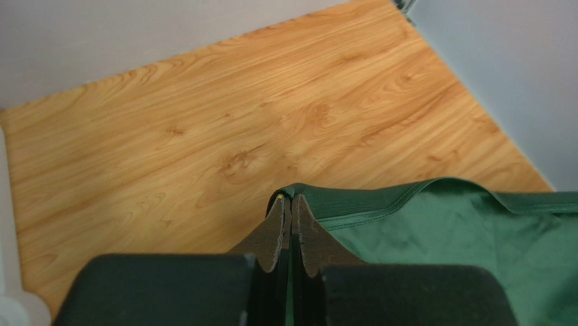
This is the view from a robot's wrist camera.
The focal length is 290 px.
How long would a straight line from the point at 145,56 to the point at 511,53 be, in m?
0.503 m or so.
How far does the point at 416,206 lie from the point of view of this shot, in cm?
Its depth is about 31.7 cm.
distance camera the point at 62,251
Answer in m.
About 0.239 m from the camera.
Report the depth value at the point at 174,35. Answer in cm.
Its depth is about 31.2 cm.
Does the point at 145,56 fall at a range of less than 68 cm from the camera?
yes
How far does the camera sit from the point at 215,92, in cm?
Estimated at 33.2 cm.
